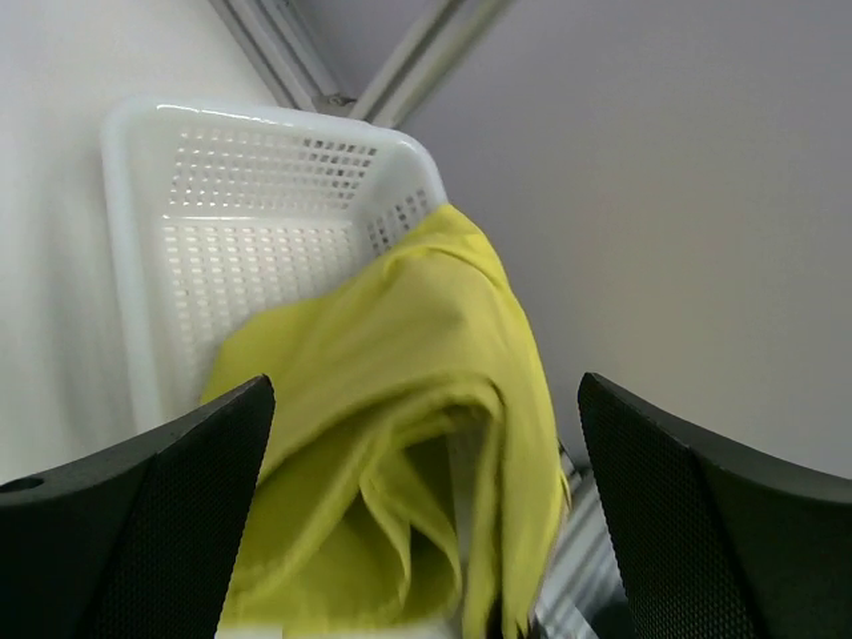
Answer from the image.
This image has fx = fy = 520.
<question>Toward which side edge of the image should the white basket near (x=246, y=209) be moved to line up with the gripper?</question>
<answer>right</answer>
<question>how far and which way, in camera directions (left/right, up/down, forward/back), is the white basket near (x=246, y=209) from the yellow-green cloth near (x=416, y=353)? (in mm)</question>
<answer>left: 156, then up: 118, then forward: 172</answer>
